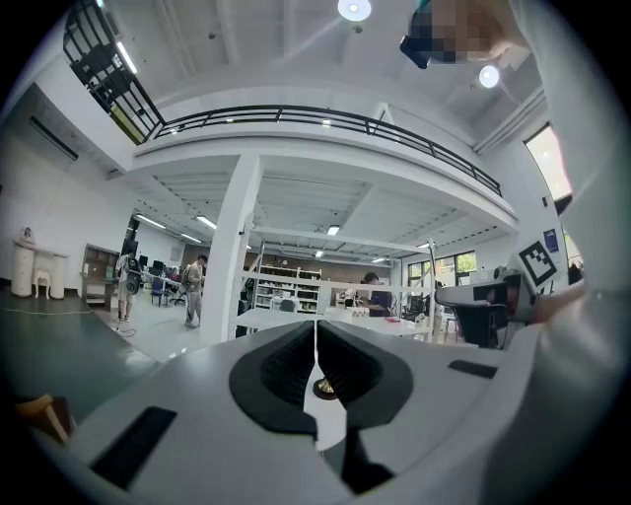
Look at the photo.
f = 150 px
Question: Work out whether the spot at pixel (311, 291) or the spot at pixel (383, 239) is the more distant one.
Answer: spot at pixel (311, 291)

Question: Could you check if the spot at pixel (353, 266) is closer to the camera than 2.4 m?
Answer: No.

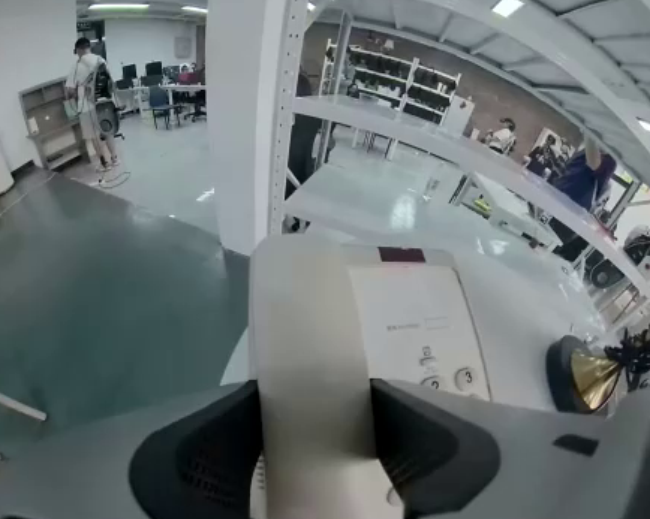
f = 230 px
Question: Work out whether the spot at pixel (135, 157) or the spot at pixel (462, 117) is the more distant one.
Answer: spot at pixel (462, 117)

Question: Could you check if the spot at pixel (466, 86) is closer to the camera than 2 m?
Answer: No.

